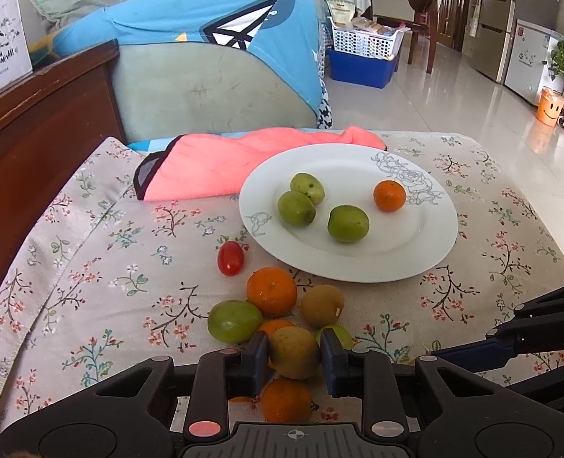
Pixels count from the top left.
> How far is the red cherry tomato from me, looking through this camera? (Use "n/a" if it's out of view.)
About 9.1 inches.
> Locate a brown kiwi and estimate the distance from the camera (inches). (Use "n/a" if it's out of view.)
293,352, 5.5 inches
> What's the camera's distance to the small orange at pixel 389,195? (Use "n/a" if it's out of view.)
About 10.5 inches.
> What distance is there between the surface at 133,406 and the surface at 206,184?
About 10.5 inches.
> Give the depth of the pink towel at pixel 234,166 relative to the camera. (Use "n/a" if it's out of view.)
About 12.7 inches.
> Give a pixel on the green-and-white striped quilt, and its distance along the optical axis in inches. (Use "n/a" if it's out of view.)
n/a
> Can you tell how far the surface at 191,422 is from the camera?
About 2.4 inches.
